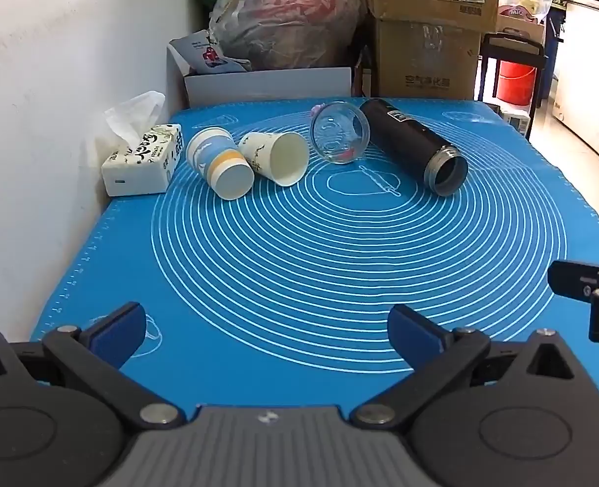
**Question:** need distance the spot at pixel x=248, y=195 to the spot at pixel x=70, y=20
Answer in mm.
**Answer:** That's roughly 342 millimeters.

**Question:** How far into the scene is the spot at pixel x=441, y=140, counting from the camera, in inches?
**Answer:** About 16.8 inches from the camera.

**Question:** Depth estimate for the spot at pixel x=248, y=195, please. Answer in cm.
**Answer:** 46.0 centimeters, roughly.

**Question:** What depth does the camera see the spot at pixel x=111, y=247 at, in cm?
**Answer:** I'd estimate 39.0 centimeters.

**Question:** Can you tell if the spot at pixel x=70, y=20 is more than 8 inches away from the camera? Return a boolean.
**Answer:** True

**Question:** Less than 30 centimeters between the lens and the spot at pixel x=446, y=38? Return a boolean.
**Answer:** False

